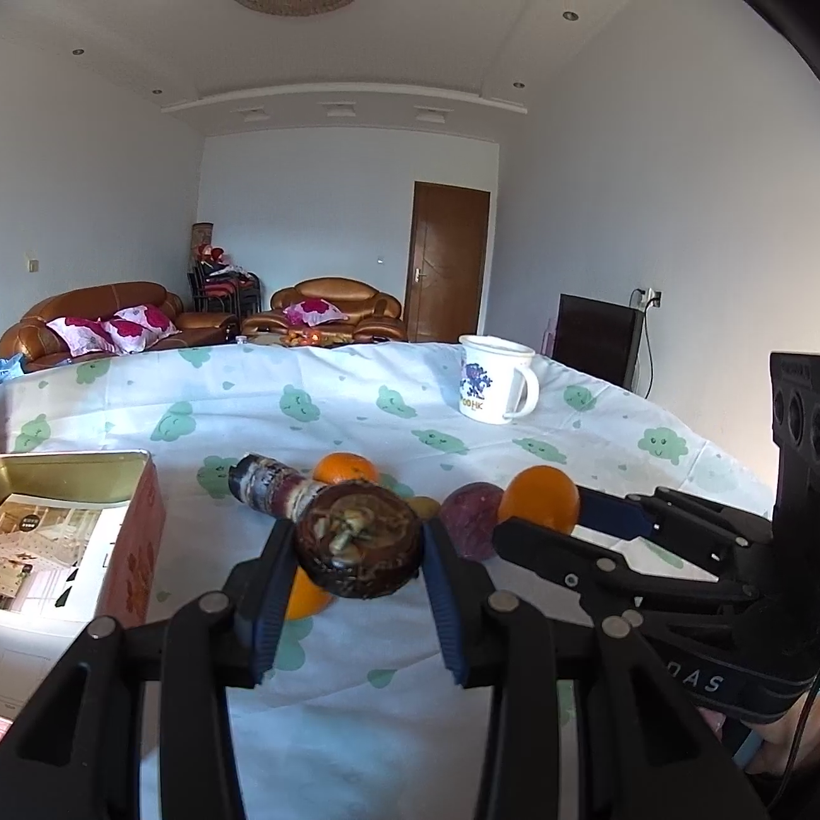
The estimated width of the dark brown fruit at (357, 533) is four centimetres.
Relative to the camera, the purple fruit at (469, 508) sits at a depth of twenty-one centimetres.
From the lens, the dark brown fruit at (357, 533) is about ten centimetres away.
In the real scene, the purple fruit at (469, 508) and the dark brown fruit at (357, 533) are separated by thirteen centimetres, point to point.
